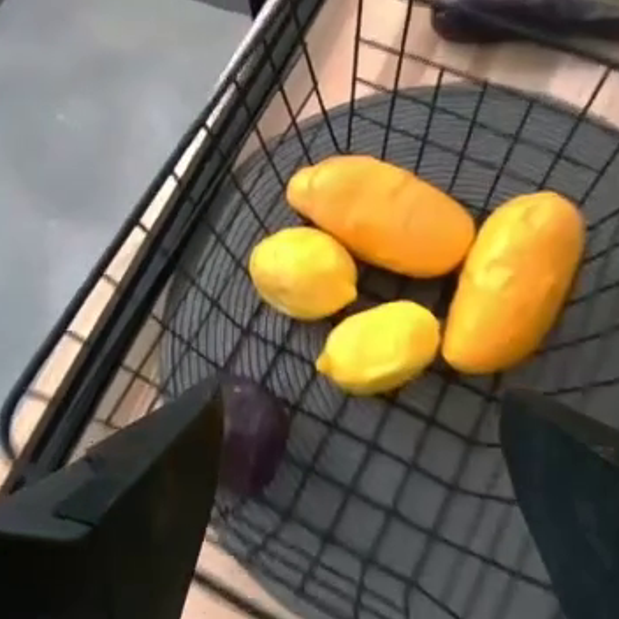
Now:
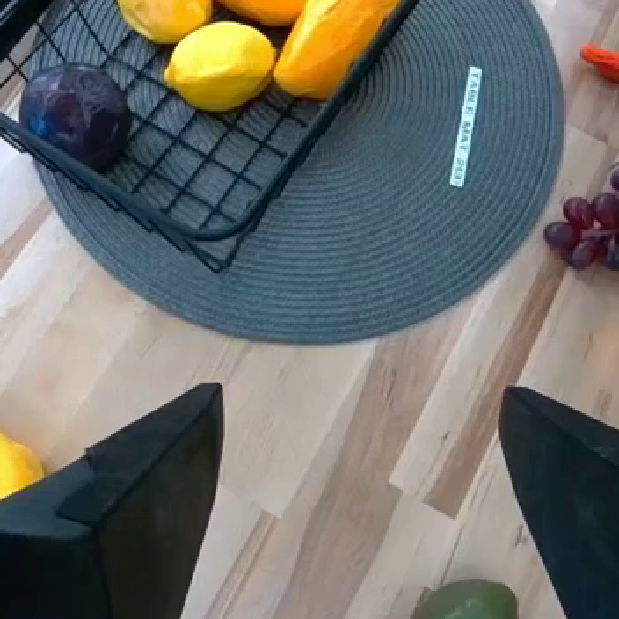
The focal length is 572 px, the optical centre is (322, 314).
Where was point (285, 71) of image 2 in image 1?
[459, 353]
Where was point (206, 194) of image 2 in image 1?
[377, 493]
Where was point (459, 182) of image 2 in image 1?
out of view
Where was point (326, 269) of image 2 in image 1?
[532, 578]
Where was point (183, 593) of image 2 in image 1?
on the gripper
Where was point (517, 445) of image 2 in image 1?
on the gripper
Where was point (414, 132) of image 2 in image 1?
[602, 384]
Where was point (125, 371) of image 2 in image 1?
out of view
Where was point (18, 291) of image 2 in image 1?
out of view
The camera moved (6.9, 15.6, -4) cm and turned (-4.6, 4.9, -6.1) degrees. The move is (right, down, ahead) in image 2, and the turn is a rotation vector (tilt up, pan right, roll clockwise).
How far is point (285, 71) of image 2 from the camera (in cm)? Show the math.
Match in image 1: (459, 353)
Lens distortion: small
Without the rotation = (459, 353) rotated by (4.6, -4.9, 6.1) degrees = (406, 318)
Shift in y = 318 - 71 = 247 px
Pixels from centre = 318 - 314 = 4 px
Depth = (focal length × move down - pixels from centre × move ahead) / shift = (572 × 15.6 - 4 × (-4)) / 247 = (8923.2 - (-16)) / 247 = 8939.2 / 247 = 36.2 cm
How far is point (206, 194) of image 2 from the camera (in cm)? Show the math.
Match in image 1: (377, 493)
Lens distortion: small
Without the rotation = (377, 493) rotated by (4.6, -4.9, 6.1) degrees = (311, 445)
Shift in y = 445 - 194 = 251 px
Pixels from centre = 445 - 314 = 131 px
Depth = (focal length × move down - pixels from centre × move ahead) / shift = (572 × 15.6 - 131 × (-4)) / 251 = (8923.2 - (-524)) / 251 = 9447.2 / 251 = 37.6 cm
